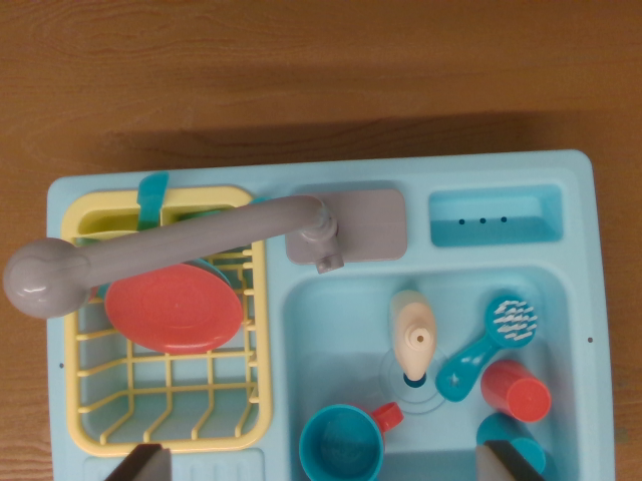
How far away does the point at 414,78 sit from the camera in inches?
21.21

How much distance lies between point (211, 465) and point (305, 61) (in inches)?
13.40

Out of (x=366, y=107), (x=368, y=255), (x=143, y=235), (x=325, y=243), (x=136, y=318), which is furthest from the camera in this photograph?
(x=366, y=107)

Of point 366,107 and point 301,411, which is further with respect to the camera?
point 366,107

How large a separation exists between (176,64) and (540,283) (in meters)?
0.36

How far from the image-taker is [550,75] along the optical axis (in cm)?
53.7

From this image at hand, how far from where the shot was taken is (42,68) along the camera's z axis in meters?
0.55

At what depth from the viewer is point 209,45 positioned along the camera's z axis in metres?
0.55

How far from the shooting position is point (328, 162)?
439 mm

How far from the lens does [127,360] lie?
48.8cm

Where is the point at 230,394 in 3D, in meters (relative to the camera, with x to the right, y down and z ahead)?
(-0.076, 0.118, 0.490)

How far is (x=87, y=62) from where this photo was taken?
54.9 centimetres

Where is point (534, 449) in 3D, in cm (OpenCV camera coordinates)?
(14.8, 14.4, 43.9)

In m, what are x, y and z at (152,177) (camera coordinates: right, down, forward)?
(-0.110, -0.044, 0.392)

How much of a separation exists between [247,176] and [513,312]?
0.22 meters

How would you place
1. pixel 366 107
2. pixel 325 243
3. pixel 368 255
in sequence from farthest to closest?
pixel 366 107 > pixel 368 255 > pixel 325 243

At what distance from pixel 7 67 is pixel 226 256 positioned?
27.8 cm

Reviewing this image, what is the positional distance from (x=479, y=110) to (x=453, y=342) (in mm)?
203

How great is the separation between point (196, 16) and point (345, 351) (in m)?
0.32

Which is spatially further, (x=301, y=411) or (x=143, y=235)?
(x=301, y=411)

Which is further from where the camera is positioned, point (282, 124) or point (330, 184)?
point (282, 124)

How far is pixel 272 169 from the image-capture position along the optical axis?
0.44m

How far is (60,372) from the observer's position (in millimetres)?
434
